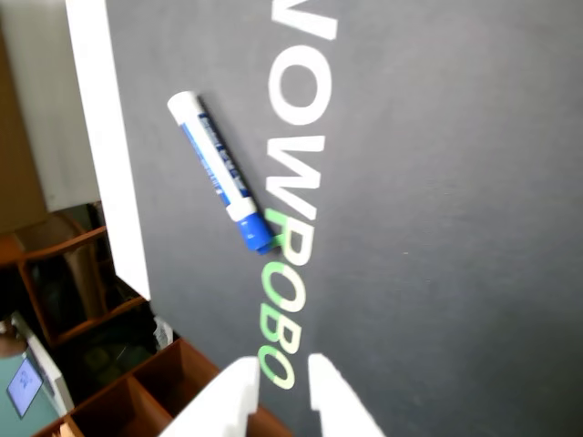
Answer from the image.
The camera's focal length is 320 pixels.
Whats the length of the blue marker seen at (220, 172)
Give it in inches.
4.7in
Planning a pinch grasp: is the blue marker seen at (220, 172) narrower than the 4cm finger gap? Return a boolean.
true
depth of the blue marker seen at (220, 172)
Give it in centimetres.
20.8cm
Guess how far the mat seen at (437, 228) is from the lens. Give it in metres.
0.148m
